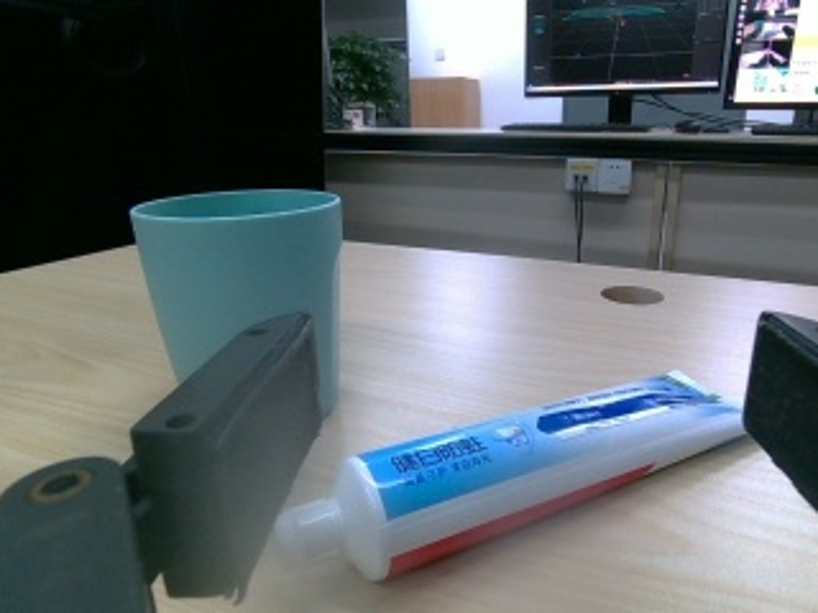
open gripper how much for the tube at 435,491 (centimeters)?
Somewhere near 3 cm.
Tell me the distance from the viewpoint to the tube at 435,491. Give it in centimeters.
17 cm or so.
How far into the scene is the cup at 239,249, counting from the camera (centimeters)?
21 cm.
